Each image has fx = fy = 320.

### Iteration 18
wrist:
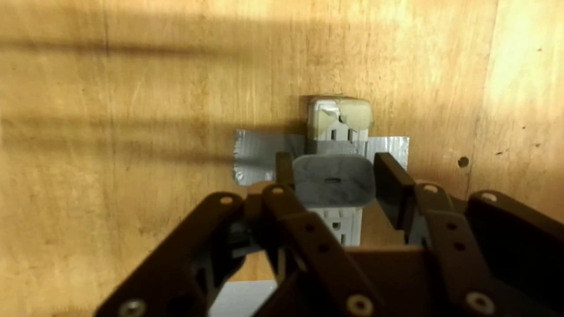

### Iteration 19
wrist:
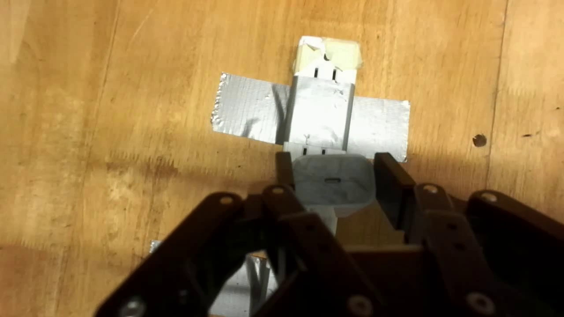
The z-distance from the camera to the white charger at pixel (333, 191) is 6.4in.
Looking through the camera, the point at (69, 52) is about 10.7in away.
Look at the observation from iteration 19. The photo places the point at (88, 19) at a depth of 10.8in.

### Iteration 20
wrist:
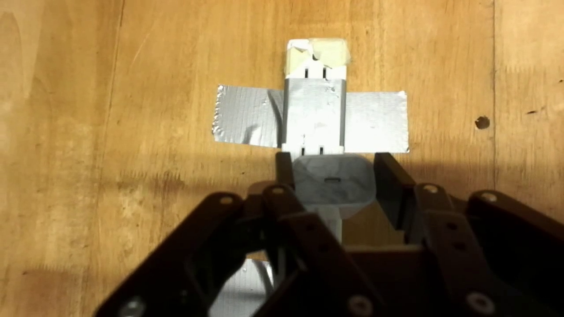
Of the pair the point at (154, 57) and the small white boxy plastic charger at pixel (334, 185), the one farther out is the point at (154, 57).

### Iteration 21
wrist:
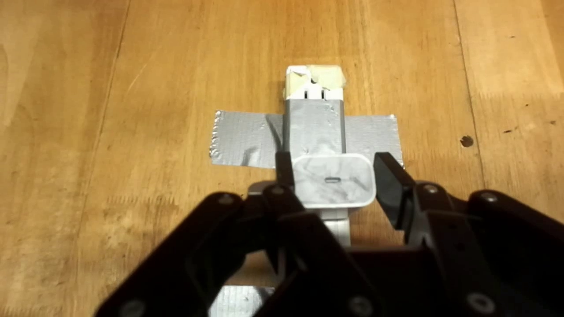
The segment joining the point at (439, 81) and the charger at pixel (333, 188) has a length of 7.3in.

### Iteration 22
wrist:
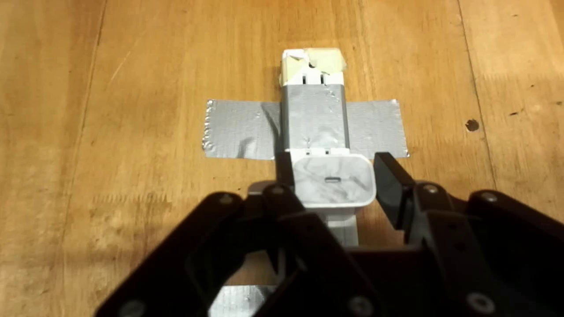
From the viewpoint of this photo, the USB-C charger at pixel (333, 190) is 6.2in away.
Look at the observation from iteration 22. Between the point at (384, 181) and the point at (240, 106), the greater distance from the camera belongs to the point at (240, 106).
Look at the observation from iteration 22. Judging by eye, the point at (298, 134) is 8.7in from the camera.
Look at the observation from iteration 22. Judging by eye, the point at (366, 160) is 6.5in from the camera.
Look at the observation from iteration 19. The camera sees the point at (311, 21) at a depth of 10.4in.
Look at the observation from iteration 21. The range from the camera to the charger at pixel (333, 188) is 6.2in.
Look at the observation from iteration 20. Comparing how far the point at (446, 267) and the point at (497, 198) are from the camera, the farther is the point at (497, 198).
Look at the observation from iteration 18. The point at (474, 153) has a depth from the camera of 11.6in.
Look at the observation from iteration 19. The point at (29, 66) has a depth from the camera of 10.7in.
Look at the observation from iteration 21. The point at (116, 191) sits 10.1in from the camera.
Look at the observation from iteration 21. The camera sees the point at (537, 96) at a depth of 10.7in.
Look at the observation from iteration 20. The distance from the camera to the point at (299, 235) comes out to 3.6in.
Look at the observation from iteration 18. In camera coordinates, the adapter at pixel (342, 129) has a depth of 9.8in.
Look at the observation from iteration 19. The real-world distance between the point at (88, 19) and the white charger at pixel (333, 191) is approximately 10.1in.
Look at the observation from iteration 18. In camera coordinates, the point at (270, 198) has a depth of 4.8in.
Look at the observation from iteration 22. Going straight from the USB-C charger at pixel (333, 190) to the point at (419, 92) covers 5.9in.
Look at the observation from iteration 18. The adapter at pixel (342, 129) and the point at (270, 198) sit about 5.6in from each other.
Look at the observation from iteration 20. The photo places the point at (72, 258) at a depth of 10.7in.
